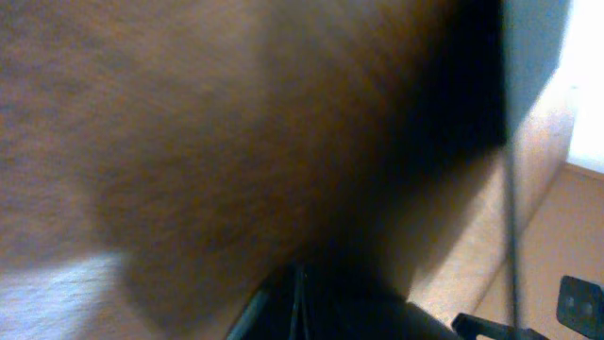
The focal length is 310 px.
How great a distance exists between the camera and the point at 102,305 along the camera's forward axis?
73 millimetres

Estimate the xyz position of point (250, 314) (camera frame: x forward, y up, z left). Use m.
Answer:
(0.112, -0.053, 0.019)

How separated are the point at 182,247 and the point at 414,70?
106 millimetres

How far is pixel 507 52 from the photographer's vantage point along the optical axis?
0.18m

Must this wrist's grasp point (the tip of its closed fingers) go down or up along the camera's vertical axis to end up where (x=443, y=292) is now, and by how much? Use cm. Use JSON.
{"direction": "down", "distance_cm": 10.7}

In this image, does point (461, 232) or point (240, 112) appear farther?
point (461, 232)

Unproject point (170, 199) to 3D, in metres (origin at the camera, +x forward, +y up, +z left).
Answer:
(0.074, -0.007, 0.032)

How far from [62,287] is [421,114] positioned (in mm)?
140

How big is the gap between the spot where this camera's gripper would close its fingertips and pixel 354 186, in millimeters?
47

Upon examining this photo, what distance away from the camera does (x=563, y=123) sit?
45.9 cm

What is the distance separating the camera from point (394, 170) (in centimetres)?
14.5

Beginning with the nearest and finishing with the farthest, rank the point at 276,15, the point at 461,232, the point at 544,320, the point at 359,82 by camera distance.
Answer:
the point at 276,15
the point at 359,82
the point at 461,232
the point at 544,320

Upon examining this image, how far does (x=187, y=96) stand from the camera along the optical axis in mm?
67

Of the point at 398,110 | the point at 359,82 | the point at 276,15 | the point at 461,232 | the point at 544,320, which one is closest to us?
the point at 276,15

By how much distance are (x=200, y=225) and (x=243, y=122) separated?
3.0 cm

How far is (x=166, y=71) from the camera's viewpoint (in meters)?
0.06

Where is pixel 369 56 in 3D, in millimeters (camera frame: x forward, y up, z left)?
(101, 38, -22)

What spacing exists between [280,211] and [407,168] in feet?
0.26

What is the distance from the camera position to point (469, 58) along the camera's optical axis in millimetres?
152

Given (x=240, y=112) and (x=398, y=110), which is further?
(x=398, y=110)

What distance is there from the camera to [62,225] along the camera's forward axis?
6.1 cm

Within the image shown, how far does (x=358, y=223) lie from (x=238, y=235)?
0.217ft

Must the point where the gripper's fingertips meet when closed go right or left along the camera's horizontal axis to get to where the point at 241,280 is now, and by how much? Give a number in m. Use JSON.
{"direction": "left", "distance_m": 0.020}

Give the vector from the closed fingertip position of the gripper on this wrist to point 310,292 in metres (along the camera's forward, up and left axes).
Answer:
(-0.023, 0.005, -0.003)

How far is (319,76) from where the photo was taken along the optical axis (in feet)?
0.29

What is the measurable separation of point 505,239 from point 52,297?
0.66m
